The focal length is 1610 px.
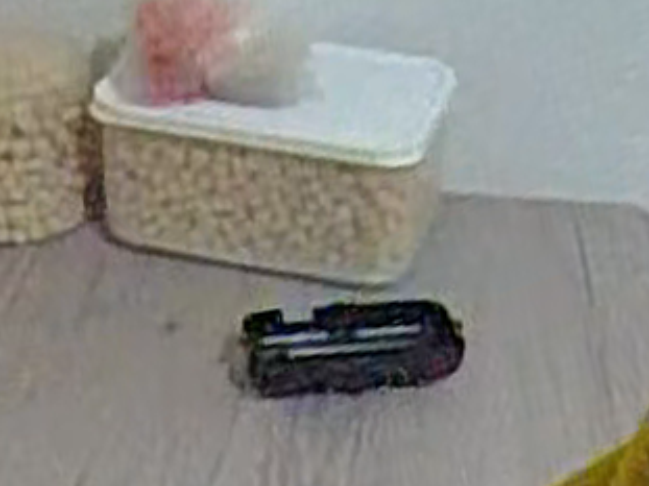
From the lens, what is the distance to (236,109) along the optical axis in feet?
2.837

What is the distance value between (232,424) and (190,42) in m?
0.227

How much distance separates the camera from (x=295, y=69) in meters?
0.920

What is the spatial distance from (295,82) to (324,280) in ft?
0.385

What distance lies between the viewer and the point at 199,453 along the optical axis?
75.5cm

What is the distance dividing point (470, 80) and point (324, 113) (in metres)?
0.113

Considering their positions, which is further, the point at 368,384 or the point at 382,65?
the point at 382,65

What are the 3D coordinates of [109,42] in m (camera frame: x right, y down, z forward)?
(-0.118, -0.110, 0.891)

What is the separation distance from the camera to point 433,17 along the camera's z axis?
91.7 cm

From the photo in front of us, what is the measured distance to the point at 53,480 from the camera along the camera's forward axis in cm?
73.1

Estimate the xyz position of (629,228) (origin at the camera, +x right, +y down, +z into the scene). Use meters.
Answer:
(0.192, -0.009, 1.014)

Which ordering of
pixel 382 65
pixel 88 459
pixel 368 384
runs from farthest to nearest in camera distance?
1. pixel 382 65
2. pixel 368 384
3. pixel 88 459

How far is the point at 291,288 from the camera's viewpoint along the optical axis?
908mm

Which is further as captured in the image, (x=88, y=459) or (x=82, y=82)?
(x=82, y=82)

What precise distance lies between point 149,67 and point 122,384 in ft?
0.649

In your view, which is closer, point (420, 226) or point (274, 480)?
point (274, 480)

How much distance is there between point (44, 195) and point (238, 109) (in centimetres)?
13.5

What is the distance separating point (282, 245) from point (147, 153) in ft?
0.295

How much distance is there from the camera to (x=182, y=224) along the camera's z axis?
91.2cm

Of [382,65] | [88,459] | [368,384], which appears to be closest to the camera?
[88,459]

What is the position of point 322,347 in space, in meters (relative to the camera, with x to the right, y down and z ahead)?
(-0.001, 0.054, 0.831)

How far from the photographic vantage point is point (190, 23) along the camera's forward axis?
0.876m

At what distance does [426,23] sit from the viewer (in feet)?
3.016
